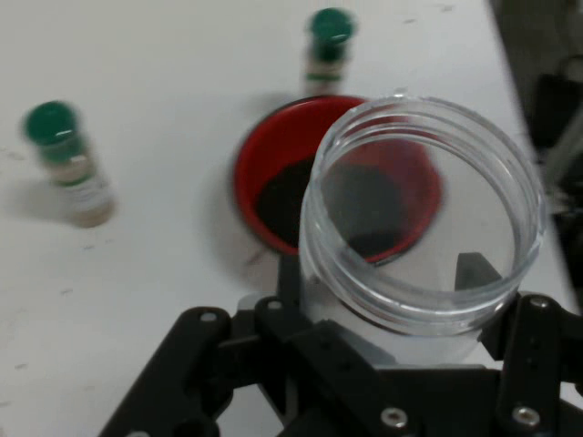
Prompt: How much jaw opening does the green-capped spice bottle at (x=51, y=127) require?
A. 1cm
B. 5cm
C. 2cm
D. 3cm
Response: D.

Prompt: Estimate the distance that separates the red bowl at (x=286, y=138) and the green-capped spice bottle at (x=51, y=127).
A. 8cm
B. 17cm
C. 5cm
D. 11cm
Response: B.

